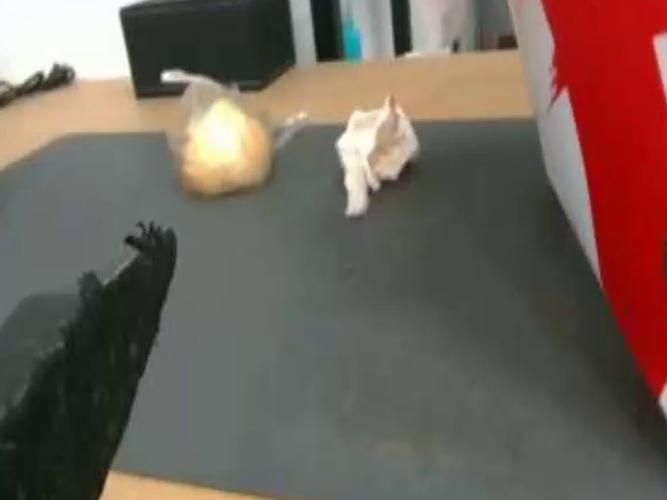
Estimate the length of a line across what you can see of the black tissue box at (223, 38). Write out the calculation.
Real size ≈ 22.7 cm
Edges: (127, 51), (290, 30)
Size in the image = √((290 - 127)² + (51 - 30)²) = 164 px
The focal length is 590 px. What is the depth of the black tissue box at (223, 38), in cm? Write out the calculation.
Depth = focal length × real size / size in the image = 590 × 22.7 / 164 = 81.7 cm
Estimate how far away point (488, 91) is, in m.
0.657
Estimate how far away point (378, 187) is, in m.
0.468
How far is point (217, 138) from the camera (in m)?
0.500
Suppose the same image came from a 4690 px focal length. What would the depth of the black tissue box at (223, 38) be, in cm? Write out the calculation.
Depth = focal length × real size / size in the image = 4690 × 22.7 / 164 = 649.2 cm
